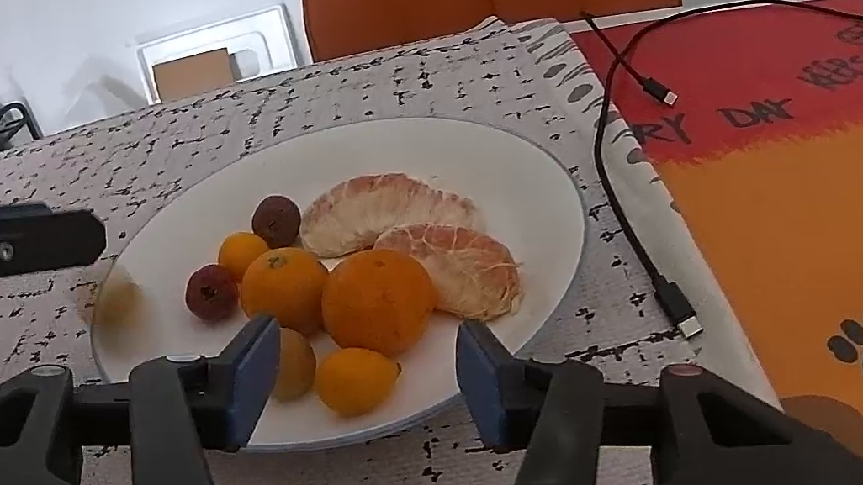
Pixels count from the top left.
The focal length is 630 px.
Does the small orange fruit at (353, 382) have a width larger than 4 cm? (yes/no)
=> no
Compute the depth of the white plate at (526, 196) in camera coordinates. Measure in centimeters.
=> Around 25.9 cm.
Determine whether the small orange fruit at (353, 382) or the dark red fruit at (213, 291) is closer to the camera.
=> It looks like the small orange fruit is nearer.
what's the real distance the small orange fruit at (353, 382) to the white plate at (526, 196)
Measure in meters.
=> Roughly 0.111 m.
